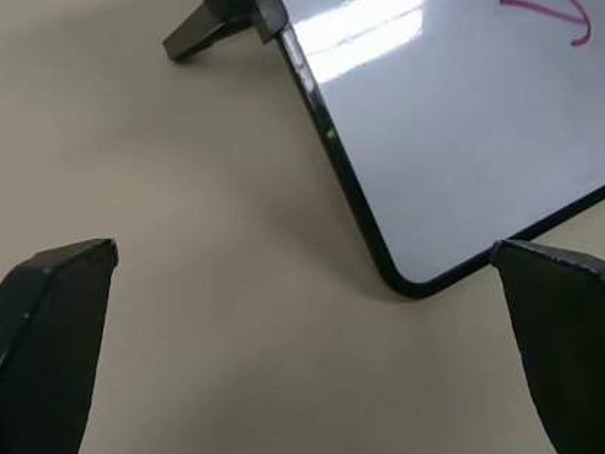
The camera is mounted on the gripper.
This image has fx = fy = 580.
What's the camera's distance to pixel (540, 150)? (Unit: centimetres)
20.0

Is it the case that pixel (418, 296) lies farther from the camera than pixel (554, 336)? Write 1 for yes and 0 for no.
1

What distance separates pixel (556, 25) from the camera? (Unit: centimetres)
20.5

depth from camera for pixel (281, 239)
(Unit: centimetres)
19.5

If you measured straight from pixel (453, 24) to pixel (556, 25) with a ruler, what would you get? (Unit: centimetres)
4.0

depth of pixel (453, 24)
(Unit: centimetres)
19.4

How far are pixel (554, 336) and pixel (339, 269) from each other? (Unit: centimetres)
10.7

